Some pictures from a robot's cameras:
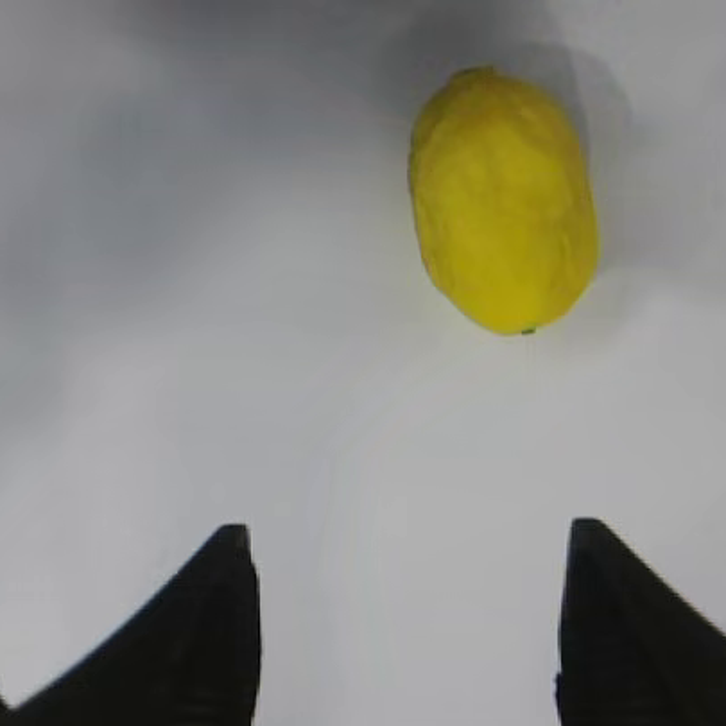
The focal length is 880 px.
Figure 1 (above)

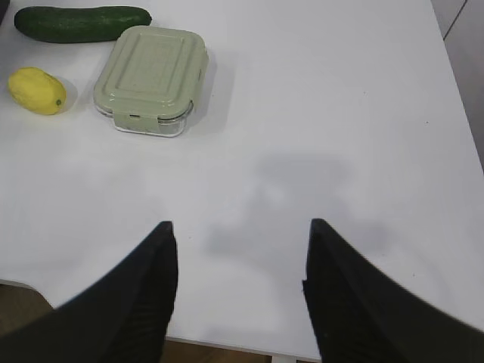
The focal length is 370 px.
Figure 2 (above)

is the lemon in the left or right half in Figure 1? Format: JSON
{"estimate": "right"}

